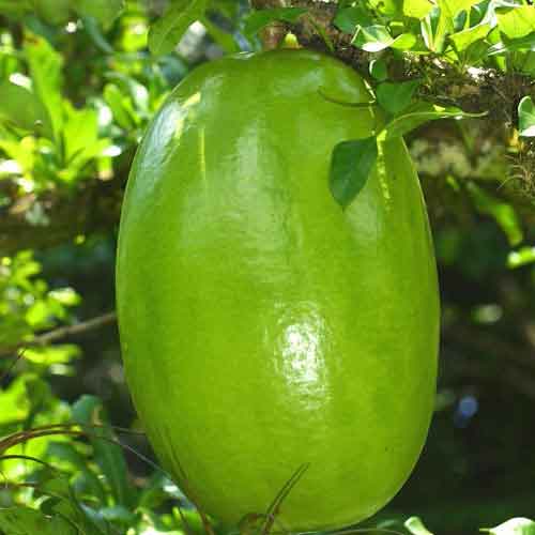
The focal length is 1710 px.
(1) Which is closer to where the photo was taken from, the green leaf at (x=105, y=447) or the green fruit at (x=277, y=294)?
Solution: the green fruit
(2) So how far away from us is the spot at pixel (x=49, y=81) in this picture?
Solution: 45.6 inches
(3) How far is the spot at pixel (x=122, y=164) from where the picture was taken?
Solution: 43.8 inches
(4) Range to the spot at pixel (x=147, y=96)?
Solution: 46.6 inches
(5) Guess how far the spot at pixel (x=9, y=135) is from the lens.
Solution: 44.0 inches
